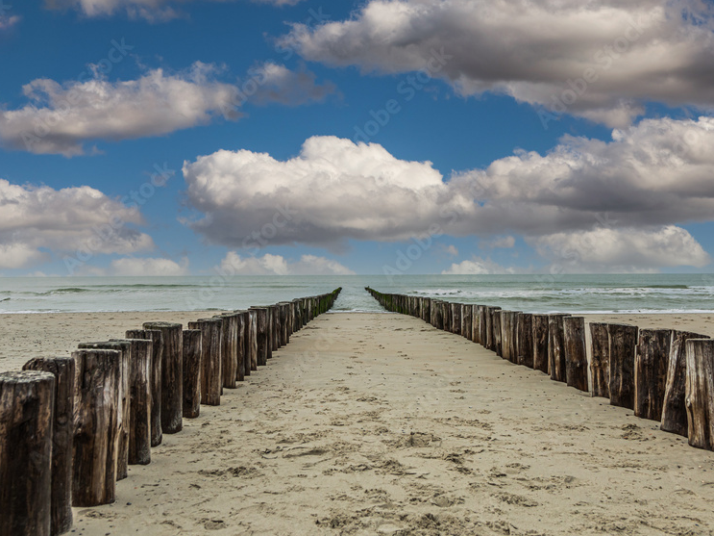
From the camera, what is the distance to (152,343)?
4.38m

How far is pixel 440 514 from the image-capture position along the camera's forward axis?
349 cm

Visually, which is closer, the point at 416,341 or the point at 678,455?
the point at 678,455

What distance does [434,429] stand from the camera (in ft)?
17.7

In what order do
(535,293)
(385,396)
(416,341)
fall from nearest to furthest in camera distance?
(385,396) < (416,341) < (535,293)

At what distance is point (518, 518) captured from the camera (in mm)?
3477

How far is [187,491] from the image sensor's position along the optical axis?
381 cm

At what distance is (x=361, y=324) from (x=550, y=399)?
11031 millimetres

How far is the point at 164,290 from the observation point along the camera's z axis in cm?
5701

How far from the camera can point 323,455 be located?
180 inches

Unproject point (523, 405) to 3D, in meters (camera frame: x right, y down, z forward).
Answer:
(1.83, 1.52, 6.53)

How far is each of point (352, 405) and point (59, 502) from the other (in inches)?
144

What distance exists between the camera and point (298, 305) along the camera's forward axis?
51.3ft

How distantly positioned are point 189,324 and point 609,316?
1940cm

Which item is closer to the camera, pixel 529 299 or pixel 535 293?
pixel 529 299

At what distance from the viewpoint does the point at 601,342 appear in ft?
21.8

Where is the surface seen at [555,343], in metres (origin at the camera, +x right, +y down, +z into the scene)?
(2.74, 1.04, 8.18)

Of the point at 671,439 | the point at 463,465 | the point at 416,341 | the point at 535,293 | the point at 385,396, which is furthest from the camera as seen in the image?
the point at 535,293

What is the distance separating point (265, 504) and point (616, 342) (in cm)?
440

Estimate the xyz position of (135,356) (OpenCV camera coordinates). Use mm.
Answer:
(-1578, 630, 4055)

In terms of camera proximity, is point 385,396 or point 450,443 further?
point 385,396

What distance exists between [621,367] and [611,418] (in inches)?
28.3

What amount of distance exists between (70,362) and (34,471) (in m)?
0.62
